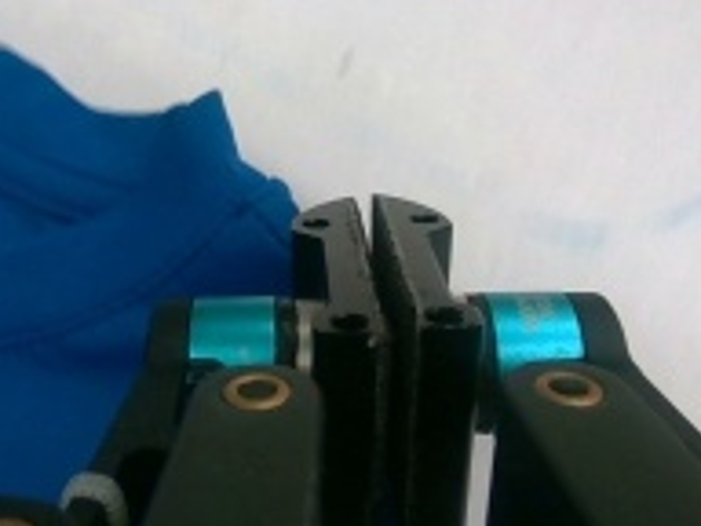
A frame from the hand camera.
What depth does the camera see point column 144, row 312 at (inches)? It's roughly 4.8 in from the lens.
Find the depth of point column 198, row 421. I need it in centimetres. Close to 6.7 cm.
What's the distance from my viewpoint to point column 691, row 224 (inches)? Close to 5.9 in.
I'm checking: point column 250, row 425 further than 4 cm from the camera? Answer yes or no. Yes.
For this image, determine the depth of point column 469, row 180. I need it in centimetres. Looks like 15.4 cm.
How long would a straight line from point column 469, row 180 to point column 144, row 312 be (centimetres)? roughly 6.7 cm
